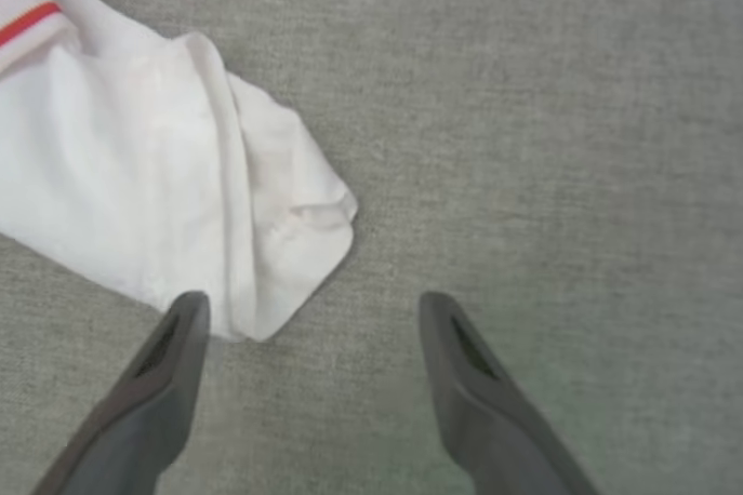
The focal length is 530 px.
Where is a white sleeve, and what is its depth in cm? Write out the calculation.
Location: (119, 156)
Endpoints: (99, 283), (213, 46)
Size in pixels = √((213 - 99)² + (283 - 46)²) = 263 px
Actual size ≈ 6.4 cm
Depth = focal length × actual size / size in pixels = 530 × 6.4 / 263 = 12.9 cm
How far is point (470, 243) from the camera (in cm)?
13.0
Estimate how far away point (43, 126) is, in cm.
12.1
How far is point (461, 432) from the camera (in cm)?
8.5
